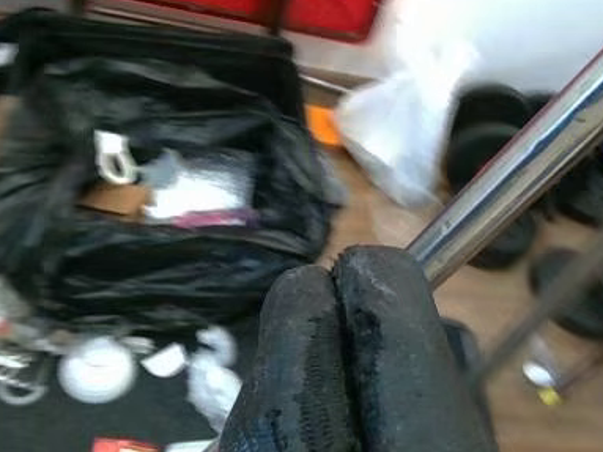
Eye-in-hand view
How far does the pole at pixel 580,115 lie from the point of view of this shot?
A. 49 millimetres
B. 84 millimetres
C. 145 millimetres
C
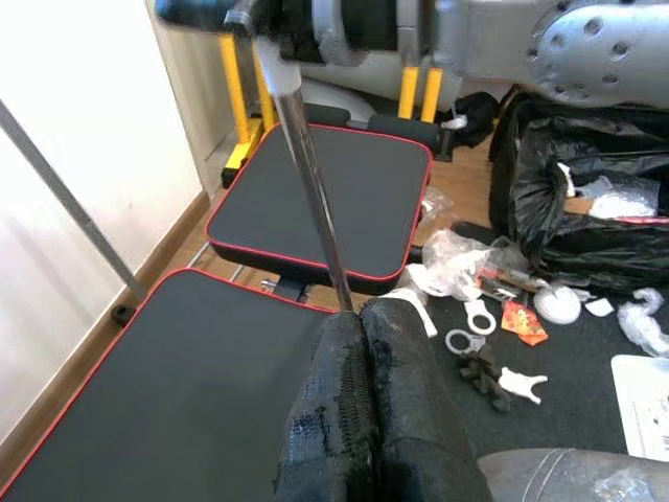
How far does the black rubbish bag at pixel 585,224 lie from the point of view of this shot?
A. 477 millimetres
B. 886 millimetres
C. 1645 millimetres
B
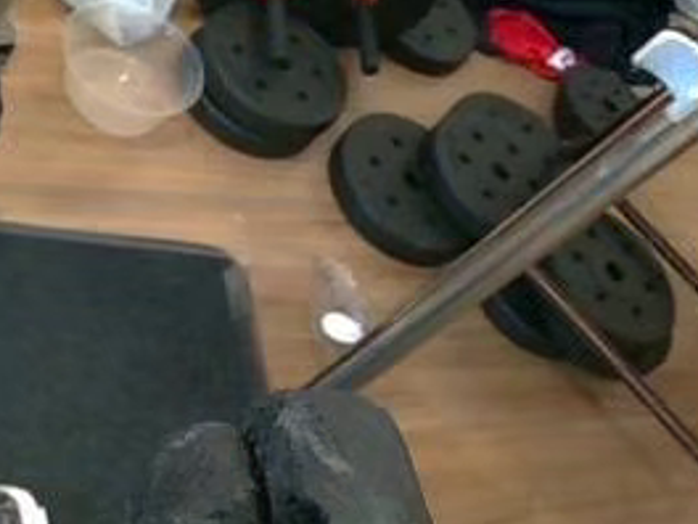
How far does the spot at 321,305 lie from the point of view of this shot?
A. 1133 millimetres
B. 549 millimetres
A
